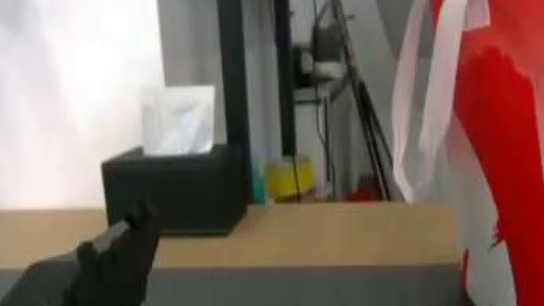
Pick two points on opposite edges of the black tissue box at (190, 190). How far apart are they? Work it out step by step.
Physical span ≈ 22.9 cm
Edge pixels: (105, 194), (249, 188)
Span in the image = √((249 - 105)² + (194 - 188)²) = 144 px
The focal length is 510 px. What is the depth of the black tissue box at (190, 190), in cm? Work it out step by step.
Depth = focal length × physical span / span in the image = 510 × 22.9 / 144 = 81.1 cm
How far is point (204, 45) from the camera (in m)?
1.088
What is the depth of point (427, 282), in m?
0.604
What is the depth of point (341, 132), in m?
2.473
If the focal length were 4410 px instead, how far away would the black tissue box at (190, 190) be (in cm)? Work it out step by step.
Depth = focal length × physical span / span in the image = 4410 × 22.9 / 144 = 701.3 cm
